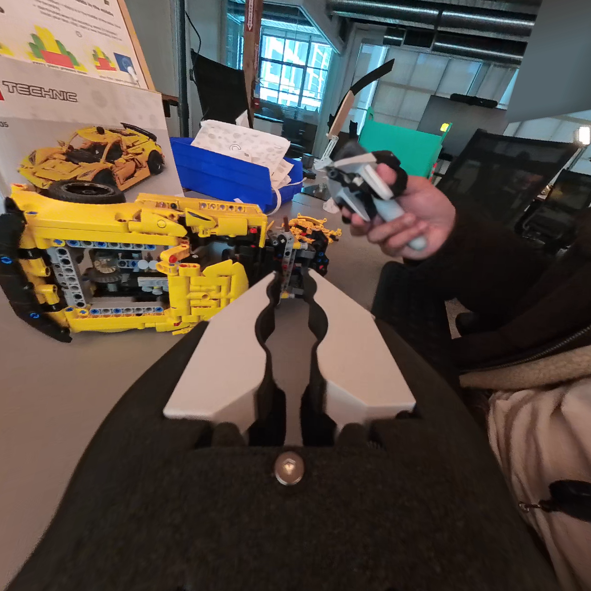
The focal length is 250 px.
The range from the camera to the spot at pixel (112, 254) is 20.9 centimeters.
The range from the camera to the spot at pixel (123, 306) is 21.9 centimeters.
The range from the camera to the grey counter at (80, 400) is 18.2 centimeters.
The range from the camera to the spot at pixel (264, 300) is 10.5 centimeters.
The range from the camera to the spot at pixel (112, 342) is 22.7 centimeters.
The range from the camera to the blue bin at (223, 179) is 57.2 centimeters.
